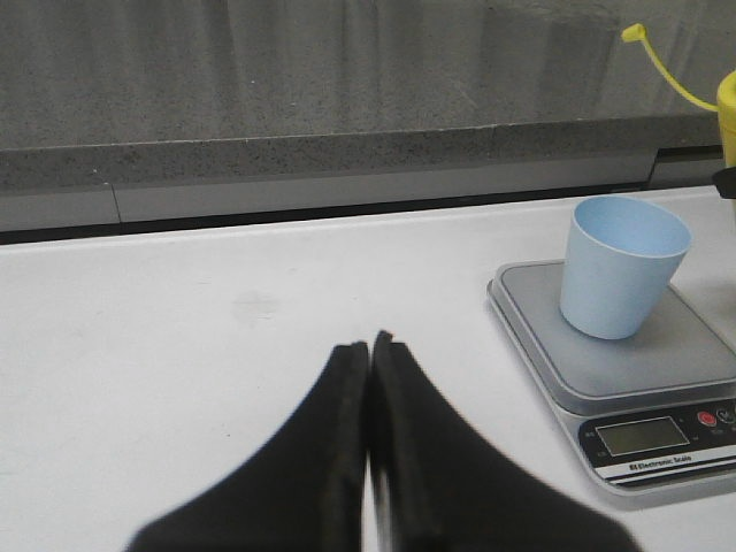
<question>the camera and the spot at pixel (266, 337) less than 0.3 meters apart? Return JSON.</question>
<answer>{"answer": false}</answer>
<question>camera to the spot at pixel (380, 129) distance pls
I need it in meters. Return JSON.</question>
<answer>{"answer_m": 0.540}</answer>
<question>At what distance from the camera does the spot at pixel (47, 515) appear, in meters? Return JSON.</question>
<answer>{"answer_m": 0.323}</answer>
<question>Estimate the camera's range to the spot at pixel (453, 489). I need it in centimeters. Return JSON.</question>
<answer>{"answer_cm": 6.3}</answer>
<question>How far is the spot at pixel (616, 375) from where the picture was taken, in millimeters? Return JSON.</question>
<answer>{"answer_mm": 380}</answer>
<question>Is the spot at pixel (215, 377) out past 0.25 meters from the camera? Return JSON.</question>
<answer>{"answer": true}</answer>
